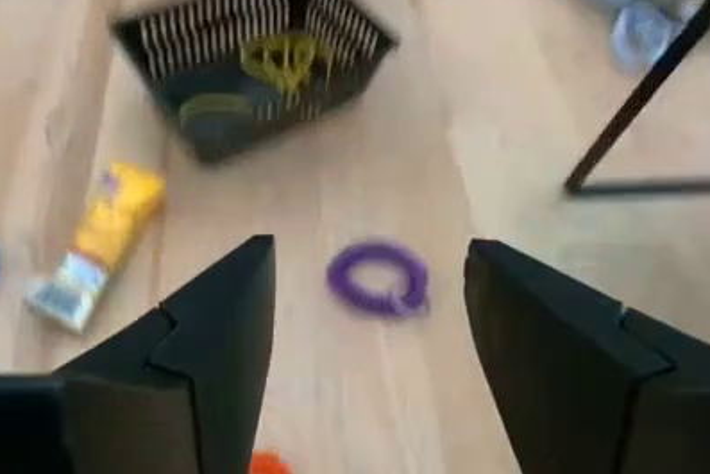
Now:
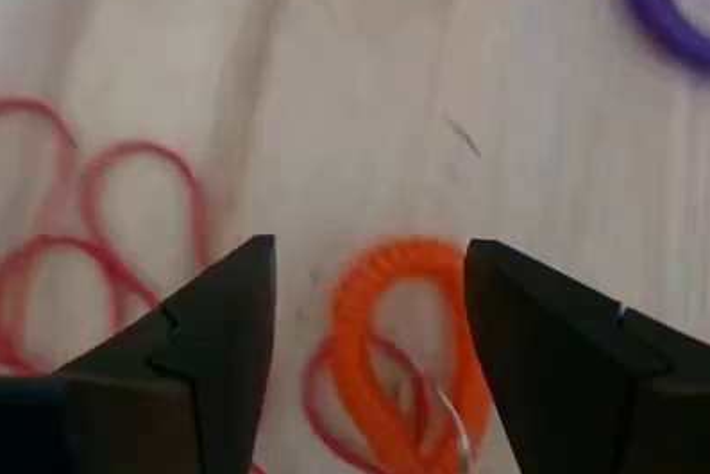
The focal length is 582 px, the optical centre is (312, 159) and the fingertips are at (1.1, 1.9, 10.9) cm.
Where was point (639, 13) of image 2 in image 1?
[344, 292]
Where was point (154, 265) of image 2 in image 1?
out of view
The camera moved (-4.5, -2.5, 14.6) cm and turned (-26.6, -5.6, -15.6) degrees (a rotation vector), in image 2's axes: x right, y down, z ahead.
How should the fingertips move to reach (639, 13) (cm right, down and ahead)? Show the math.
Match in image 1: (344, 292)
Lens distortion: small
Without the rotation = (344, 292) rotated by (26.6, 5.6, 15.6) degrees = (402, 32)
Disparity in x = 402 - 639 = -237 px
Pixels from centre = 402 - 312 = 90 px
Depth = (focal length · move right - pixels from centre · move ahead) / disparity = (582 · (-4.5) - 90 · 14.6) / (-237) = (-2619 - 1314) / (-237) = -3933 / (-237) = 16.6 cm
Right of the camera = (x - centre x) · depth / focal length = (639 - 312) · 16.6 / 582 = 9.3 cm
Down from the camera = (y - centre y) · depth / focal length = (13 - 159) · 16.6 / 582 = -4.2 cm
Offset = (right, down, depth) - fingertips = (9.3, -4.2, 16.6) - (1.1, 1.9, 10.9) = (8.2, -6.1, 5.7) cm
Between the fingers? no
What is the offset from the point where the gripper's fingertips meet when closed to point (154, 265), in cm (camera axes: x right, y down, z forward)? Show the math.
Match in image 1: out of view, so can't triangulate
Depth by eye ≈ 13.5 cm
Right of the camera = (x - centre x) · depth / focal length = (154 - 312) · 13.5 / 582 = -3.7 cm
Down from the camera = (y - centre y) · depth / focal length = (265 - 159) · 13.5 / 582 = 2.5 cm
Offset = (right, down, depth) - fingertips = (-3.7, 2.5, 13.5) - (1.1, 1.9, 10.9) = (-4.8, 0.6, 2.6) cm
Between the fingers? no
